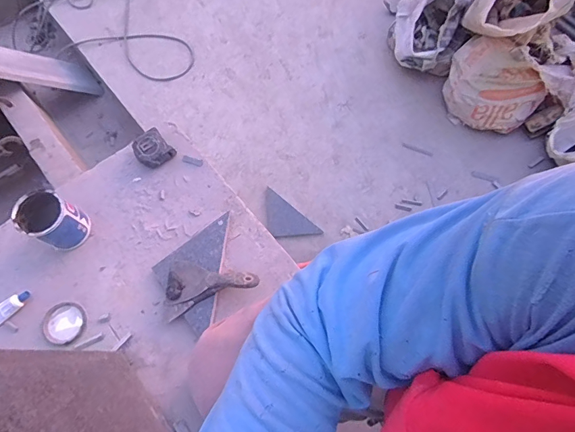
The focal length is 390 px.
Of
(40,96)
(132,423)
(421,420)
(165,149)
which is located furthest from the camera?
(40,96)

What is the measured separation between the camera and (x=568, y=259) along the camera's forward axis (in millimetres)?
164

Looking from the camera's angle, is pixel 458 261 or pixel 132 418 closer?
pixel 458 261

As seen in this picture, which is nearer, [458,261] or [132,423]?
[458,261]

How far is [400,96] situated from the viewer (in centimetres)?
178.0

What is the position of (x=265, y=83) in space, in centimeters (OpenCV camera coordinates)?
(-10.2, -62.5, 181.9)

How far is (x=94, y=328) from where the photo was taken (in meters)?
0.835

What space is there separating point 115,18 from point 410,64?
1.466 metres

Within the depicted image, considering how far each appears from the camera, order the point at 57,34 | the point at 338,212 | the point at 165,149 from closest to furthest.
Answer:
the point at 165,149 → the point at 338,212 → the point at 57,34

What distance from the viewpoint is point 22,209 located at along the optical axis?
823 millimetres

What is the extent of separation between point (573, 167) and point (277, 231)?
4.445ft

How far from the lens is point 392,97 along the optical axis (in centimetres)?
178.1

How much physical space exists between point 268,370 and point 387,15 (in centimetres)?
206.6

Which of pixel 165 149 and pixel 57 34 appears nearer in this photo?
pixel 165 149

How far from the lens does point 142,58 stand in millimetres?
1860

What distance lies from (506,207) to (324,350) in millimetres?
153

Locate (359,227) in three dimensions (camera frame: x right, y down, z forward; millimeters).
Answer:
(289, 46, 1556)

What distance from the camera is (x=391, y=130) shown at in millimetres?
1722

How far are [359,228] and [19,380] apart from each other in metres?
1.258

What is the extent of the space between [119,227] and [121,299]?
169 millimetres

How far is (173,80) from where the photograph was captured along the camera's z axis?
1.803 metres

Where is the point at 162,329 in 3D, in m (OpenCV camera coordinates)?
(-0.269, 0.244, 0.832)

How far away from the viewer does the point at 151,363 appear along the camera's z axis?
80.7 cm
